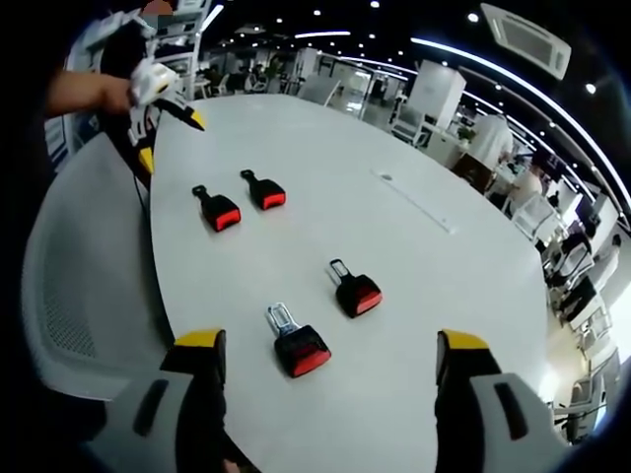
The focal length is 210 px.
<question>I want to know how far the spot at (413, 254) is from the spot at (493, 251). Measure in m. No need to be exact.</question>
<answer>0.35 metres</answer>
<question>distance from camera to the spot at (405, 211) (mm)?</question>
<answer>479 millimetres</answer>
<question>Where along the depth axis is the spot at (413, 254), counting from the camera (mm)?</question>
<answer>372 millimetres</answer>
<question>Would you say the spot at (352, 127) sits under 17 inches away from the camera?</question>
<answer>no</answer>
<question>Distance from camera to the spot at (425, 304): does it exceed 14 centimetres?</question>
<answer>yes</answer>
